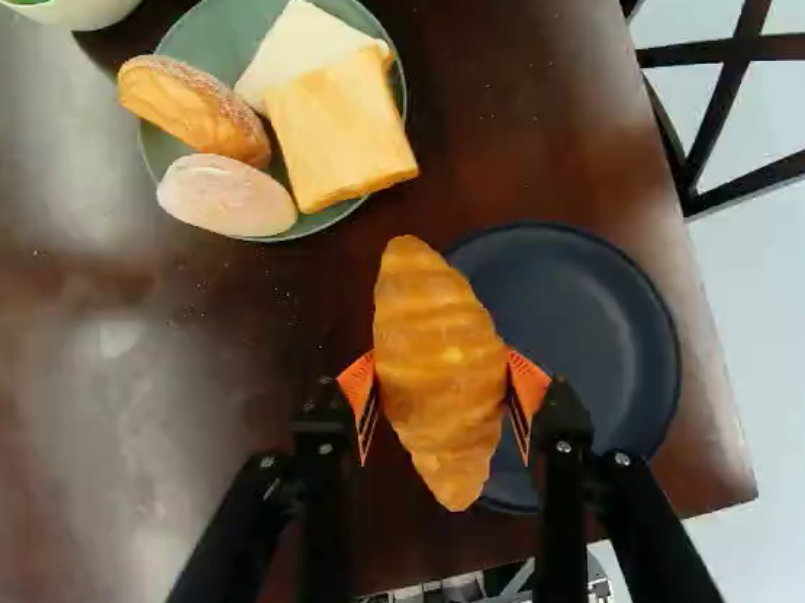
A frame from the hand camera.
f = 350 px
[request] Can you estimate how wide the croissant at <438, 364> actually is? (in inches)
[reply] Roughly 2.4 inches
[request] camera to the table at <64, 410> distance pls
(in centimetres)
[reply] Roughly 33.2 centimetres
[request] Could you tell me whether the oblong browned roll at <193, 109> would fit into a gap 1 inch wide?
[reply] No
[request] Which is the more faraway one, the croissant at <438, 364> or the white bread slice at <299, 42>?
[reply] The white bread slice
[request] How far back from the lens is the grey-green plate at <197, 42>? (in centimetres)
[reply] Roughly 33.1 centimetres
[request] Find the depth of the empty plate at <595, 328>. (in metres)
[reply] Roughly 0.322 metres
